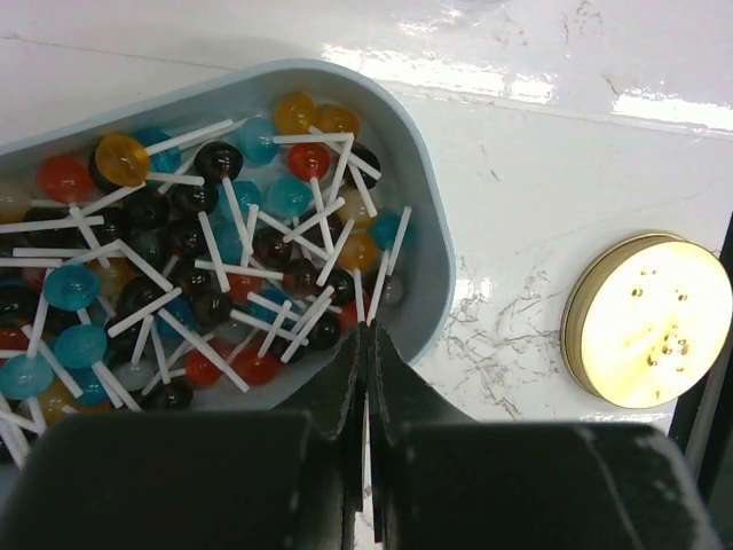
the spot at pixel (230, 314) camera distance = 153 mm
the spot at pixel (422, 222) ↔ the pale blue tray at (440, 264) distance = 16 mm
camera depth of the pale blue tray at (440, 264) = 157 mm
estimated depth of the spot at pixel (172, 134) = 145 mm
the spot at pixel (422, 222) depth (from camera) = 160 mm
